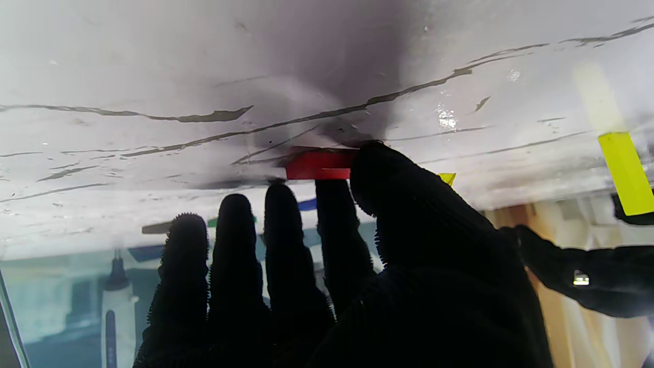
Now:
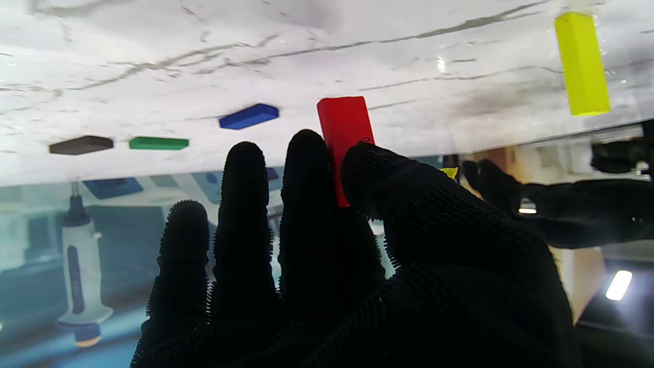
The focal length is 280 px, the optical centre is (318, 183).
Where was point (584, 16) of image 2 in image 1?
[622, 133]
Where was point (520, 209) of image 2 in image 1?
[574, 281]
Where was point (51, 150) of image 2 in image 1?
[145, 231]
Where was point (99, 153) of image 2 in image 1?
hidden
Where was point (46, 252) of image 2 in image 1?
[86, 317]
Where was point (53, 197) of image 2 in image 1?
[97, 260]
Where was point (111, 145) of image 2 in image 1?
hidden
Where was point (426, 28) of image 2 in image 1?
[497, 148]
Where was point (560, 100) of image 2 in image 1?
[588, 172]
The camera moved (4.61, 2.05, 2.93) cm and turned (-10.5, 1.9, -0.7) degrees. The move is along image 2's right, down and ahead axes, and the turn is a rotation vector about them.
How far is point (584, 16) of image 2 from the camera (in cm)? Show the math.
In image 1: (622, 133)
Lens distortion: small
Without the rotation = (622, 133) rotated by (10.5, -1.9, 0.7) degrees = (617, 84)
Parallax in y = 84 - 16 = 68 px
Pixels from centre = 84 - 183 = -99 px
Depth = (focal length * move down - pixels from centre * move ahead) / parallax = (280 * 2.05 - (-99) * 2.93) / 68 = (574 - (-290.07)) / 68 = 864.07 / 68 = 12.7 cm
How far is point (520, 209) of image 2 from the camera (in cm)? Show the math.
In image 1: (574, 281)
Lens distortion: small
Without the rotation = (574, 281) rotated by (10.5, -1.9, 0.7) degrees = (546, 227)
Parallax in x = 546 - 520 = 26 px
Pixels from centre = 546 - 318 = 228 px
Depth = (focal length * move right - pixels from centre * move ahead) / parallax = (280 * 4.61 - 228 * 2.93) / 26 = (1290.8 - 668.04) / 26 = 622.76 / 26 = 24.0 cm
